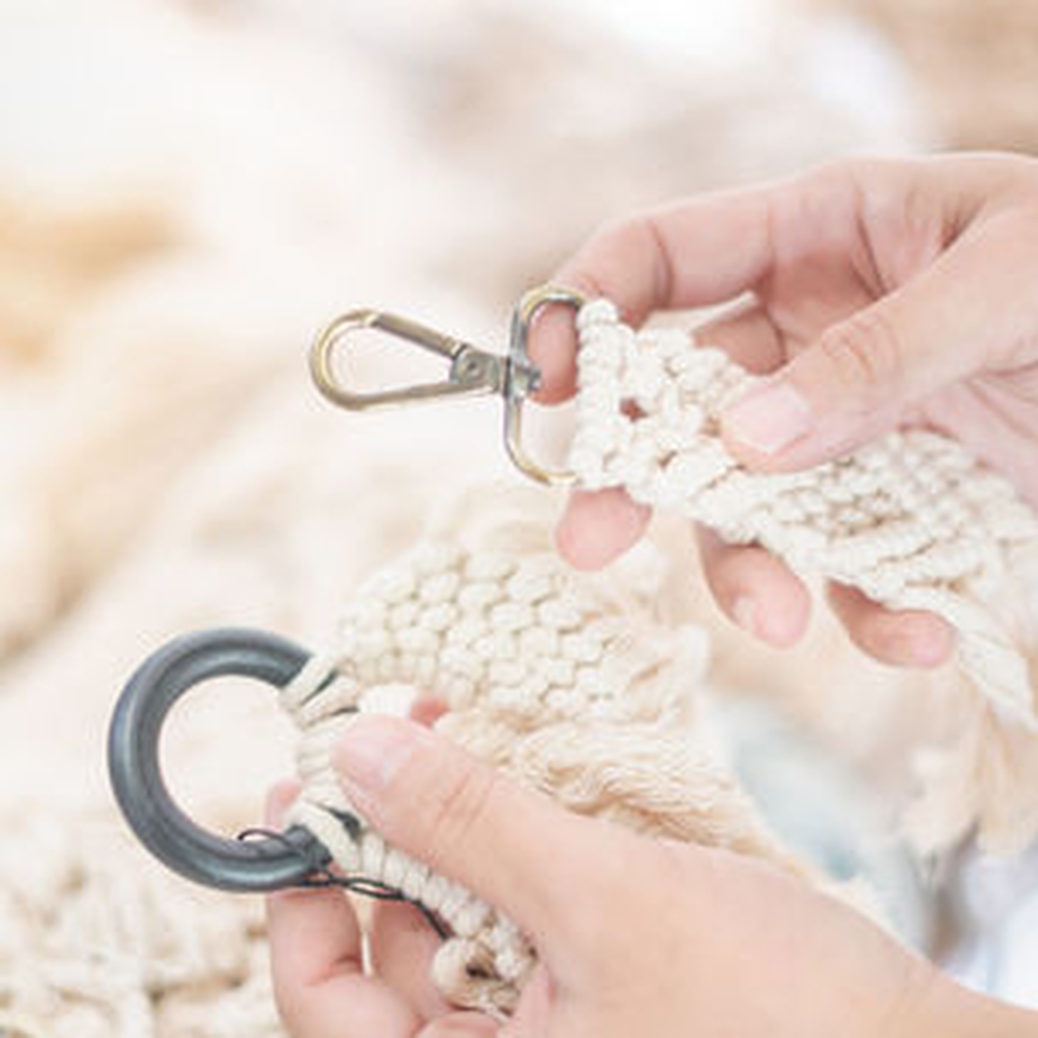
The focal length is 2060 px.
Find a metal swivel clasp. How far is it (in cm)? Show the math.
Location: (460, 371)
Opposite edges: (313, 351), (539, 381)
Span in pixels = √((539 - 313)² + (381 - 351)²) = 228 px
Actual span ≈ 5.0 cm
Depth = focal length × actual span / span in pixels = 2060 × 5.0 / 228 = 45.2 cm
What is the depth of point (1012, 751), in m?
0.48
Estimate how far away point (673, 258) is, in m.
0.51
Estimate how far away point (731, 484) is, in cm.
45.2
